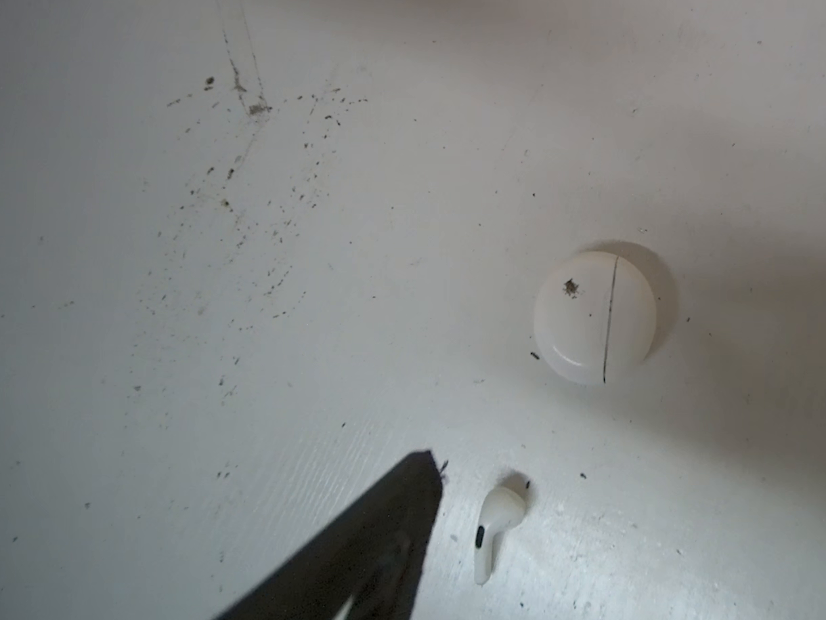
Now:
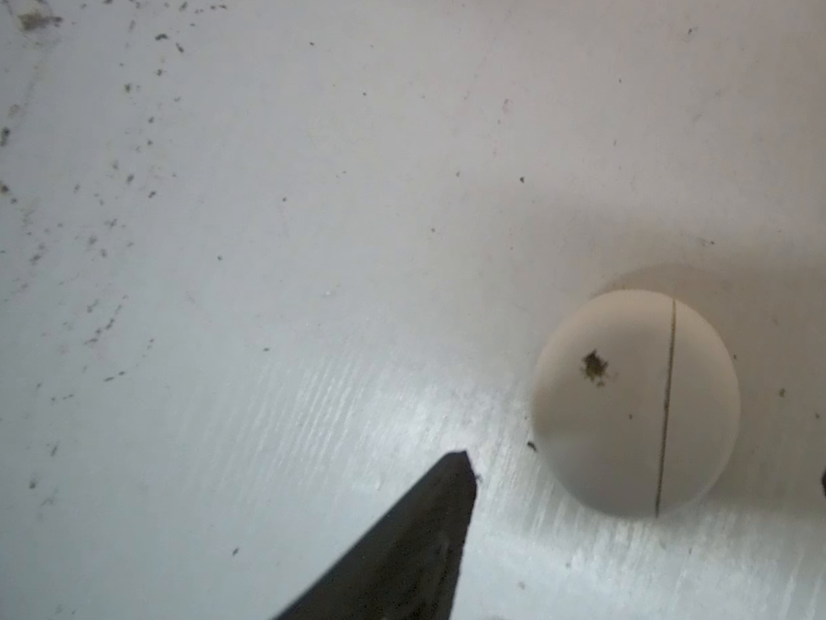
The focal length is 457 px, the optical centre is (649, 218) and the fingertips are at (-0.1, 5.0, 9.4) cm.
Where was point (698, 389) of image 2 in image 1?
[630, 304]
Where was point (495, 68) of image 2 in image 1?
[522, 132]
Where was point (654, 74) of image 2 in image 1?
[613, 134]
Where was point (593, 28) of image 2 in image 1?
[578, 108]
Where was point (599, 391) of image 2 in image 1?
[573, 301]
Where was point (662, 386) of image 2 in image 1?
[608, 298]
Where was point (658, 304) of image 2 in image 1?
[609, 257]
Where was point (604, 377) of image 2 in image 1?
[576, 293]
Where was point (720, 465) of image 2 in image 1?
[644, 351]
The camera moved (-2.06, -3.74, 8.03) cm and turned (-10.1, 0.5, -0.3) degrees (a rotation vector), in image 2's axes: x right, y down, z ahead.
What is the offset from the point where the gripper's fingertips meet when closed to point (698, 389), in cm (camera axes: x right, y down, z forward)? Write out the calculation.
Match in image 1: (630, 304)
Lens distortion: small
Corrected for the turn = (630, 304) rotated by (10.1, -0.5, 0.3) degrees = (626, 222)
Parallax in y = 222 - 389 = -167 px
Pixels from centre = 222 - 218 = 4 px
Depth = (focal length * move down - pixels from centre * move ahead) / parallax = (457 * (-3.74) - 4 * 8.03) / (-167) = (-1709.18 - 32.12) / (-167) = -1741.3 / (-167) = 10.4 cm
Right of the camera ≈ 1.1 cm
Down from the camera ≈ 3.6 cm
Offset = (right, down, depth) - fingertips = (1.1, 3.6, 10.4) - (-0.1, 5.0, 9.4) = (1.2, -1.4, 1.0) cm
Would the fingertips close on that exact spot? maybe
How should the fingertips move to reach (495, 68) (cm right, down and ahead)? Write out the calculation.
Match in image 1: (522, 132)
Lens distortion: small
Corrected for the turn = (522, 132) rotated by (10.1, -0.5, 0.3) degrees = (512, 44)
Parallax in y = 44 - 68 = -24 px
Pixels from centre = 44 - 218 = -174 px
Depth = (focal length * move down - pixels from centre * move ahead) / parallax = (457 * (-3.74) - (-174) * 8.03) / (-24) = (-1709.18 - (-1397.22)) / (-24) = -311.96 / (-24) = 13.0 cm
Right of the camera ≈ -4.4 cm
Down from the camera ≈ -4.0 cm
Offset = (right, down, depth) - fingertips = (-4.4, -4.0, 13.0) - (-0.1, 5.0, 9.4) = (-4.3, -9.0, 3.6) cm
Would the fingertips close on that exact spot? no
